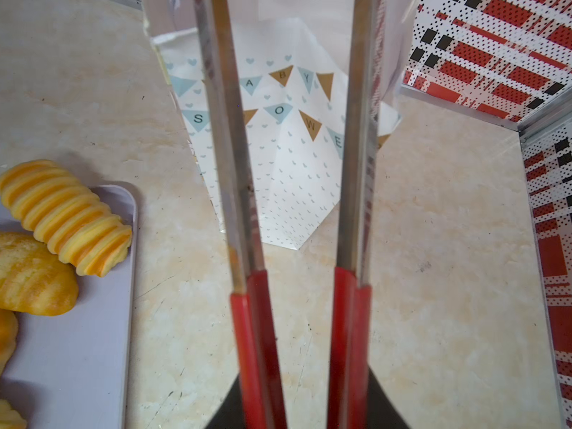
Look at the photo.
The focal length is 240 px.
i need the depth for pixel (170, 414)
26.9 centimeters

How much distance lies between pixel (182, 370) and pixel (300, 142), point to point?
27.5 centimeters

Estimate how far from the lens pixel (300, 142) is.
14.7 centimeters

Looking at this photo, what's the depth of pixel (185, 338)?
29.1 centimeters

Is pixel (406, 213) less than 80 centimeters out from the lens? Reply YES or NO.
YES

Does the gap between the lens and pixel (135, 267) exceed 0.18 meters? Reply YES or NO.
YES

